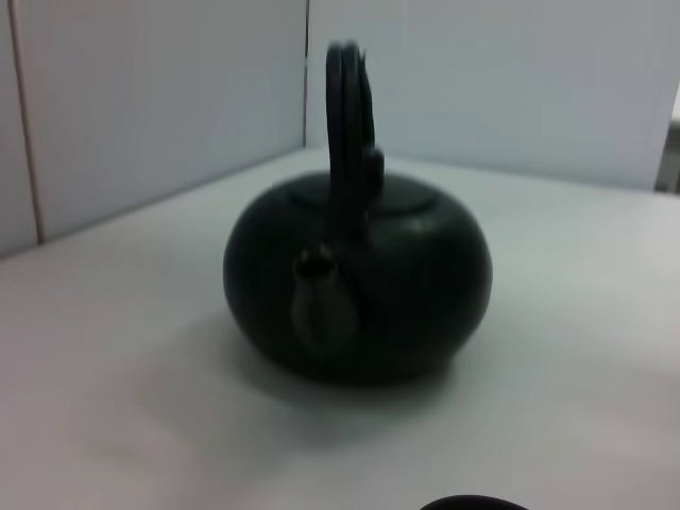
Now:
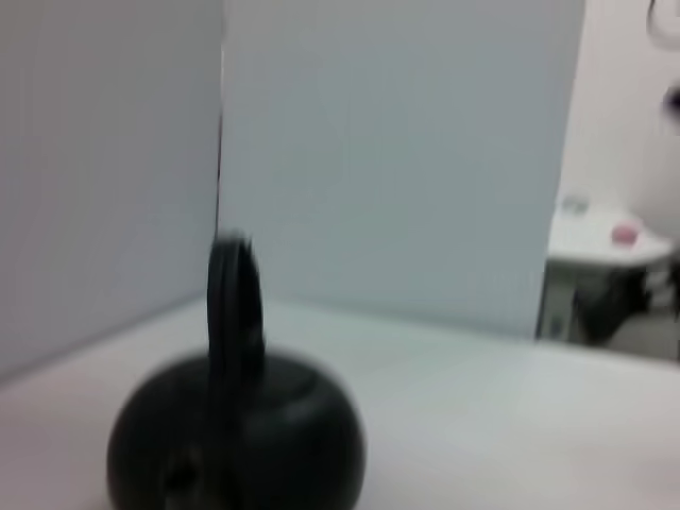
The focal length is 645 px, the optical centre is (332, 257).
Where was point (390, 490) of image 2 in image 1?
[506, 322]
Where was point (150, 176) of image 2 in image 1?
[241, 15]
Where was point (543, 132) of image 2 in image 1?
out of view
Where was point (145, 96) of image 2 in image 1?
out of view
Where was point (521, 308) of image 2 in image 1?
[641, 158]
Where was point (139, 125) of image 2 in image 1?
out of view
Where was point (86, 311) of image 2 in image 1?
[186, 156]
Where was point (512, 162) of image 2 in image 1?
out of view
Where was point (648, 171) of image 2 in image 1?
out of view
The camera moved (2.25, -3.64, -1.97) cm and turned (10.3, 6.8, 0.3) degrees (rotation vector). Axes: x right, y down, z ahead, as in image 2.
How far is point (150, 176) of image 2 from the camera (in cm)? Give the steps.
In image 1: (241, 15)
Lens distortion: small
Corrected for the turn = (241, 15) rotated by (-10.3, -6.8, -0.3) degrees = (167, 137)
Shift in y = 137 - 176 = -39 px
Pixels from centre = 137 - 257 = -120 px
Depth = (focal length * move down - pixels from centre * move ahead) / shift = (645 * (-3.64) - (-120) * (-1.97)) / (-39) = (-2347.8 - 236.4) / (-39) = -2584.2 / (-39) = 66.3 cm
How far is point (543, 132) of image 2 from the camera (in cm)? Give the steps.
In image 1: out of view, so can't triangulate
Depth: about 68.4 cm
